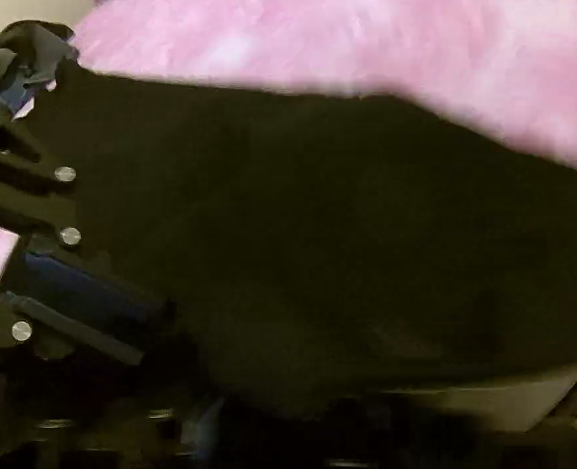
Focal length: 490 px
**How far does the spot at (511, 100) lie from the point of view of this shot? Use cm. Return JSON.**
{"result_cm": 23.3}

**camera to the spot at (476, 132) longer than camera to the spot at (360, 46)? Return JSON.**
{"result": false}

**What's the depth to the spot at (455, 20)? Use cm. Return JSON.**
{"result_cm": 28.5}

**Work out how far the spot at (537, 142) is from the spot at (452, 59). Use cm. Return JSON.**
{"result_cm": 8.4}

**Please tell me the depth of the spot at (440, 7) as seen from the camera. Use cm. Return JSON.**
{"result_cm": 30.0}

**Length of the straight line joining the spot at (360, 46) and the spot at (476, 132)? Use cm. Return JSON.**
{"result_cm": 12.5}

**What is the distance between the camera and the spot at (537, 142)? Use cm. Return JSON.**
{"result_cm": 21.3}

